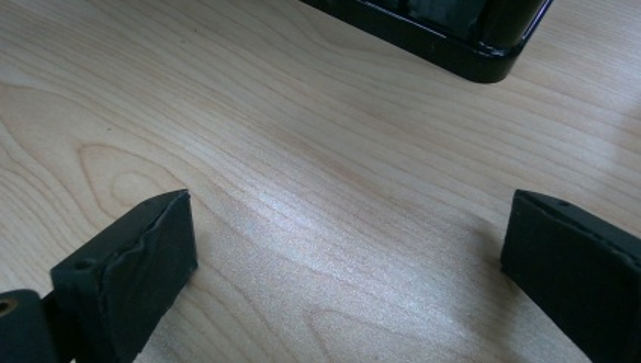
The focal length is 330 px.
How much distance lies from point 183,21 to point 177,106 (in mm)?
49

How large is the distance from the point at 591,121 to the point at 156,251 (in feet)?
0.482

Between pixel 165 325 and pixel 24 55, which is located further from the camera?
pixel 24 55

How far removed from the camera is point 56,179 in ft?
0.358

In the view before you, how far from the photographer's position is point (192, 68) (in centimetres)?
13.2

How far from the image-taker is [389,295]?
0.300 ft

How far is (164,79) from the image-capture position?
12.9 centimetres

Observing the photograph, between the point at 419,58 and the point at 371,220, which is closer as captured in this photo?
the point at 371,220

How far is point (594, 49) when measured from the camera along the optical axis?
0.137 metres

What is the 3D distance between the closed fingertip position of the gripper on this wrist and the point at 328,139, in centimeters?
2.2

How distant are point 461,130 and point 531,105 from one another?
3.1 cm

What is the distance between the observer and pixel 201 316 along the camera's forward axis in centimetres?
8.9

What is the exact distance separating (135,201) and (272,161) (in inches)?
1.79

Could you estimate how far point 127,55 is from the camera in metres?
0.136

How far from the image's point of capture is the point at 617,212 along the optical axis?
10.2 centimetres

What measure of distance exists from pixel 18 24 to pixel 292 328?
0.578ft

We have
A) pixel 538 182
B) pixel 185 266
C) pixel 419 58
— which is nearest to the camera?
pixel 185 266

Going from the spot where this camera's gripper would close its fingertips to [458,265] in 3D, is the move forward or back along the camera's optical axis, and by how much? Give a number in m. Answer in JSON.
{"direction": "back", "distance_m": 0.017}

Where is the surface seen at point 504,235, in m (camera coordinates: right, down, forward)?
(0.056, 0.016, 0.099)

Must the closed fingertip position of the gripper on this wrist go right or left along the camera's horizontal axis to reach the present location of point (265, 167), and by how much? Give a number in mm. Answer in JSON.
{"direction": "left", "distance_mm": 27}

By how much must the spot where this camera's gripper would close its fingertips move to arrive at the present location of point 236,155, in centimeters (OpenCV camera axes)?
(-3.7, -1.6, 0.1)

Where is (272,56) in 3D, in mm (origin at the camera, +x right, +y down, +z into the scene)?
(-19, -51, 135)

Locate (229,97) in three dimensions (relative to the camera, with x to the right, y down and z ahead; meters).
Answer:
(-0.035, -0.032, 0.125)

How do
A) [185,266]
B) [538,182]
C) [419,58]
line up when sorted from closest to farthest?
[185,266] < [538,182] < [419,58]

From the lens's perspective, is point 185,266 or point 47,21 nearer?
point 185,266

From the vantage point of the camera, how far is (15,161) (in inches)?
4.43
